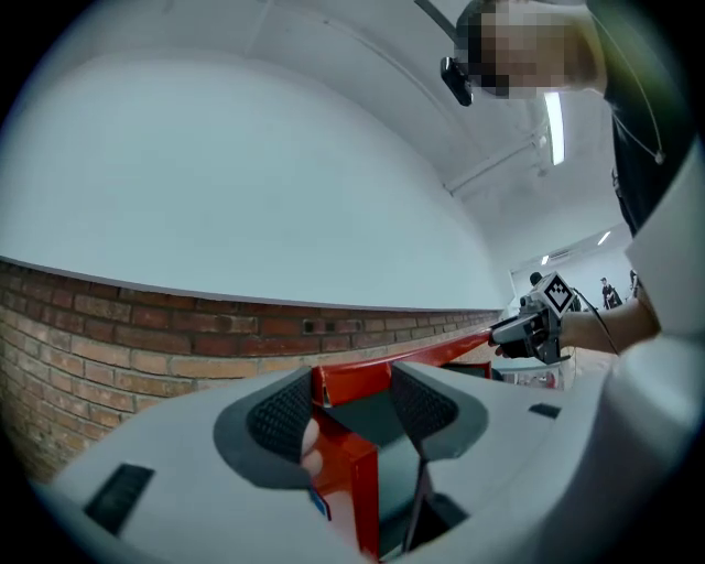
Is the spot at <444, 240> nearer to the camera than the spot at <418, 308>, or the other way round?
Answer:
The spot at <418, 308>.
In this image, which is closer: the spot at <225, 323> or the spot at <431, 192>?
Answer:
The spot at <225, 323>.
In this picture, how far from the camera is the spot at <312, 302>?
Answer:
42.4 centimetres.
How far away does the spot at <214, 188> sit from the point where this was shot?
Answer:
33.7 centimetres.
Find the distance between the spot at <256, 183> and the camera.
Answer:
41.6 centimetres.
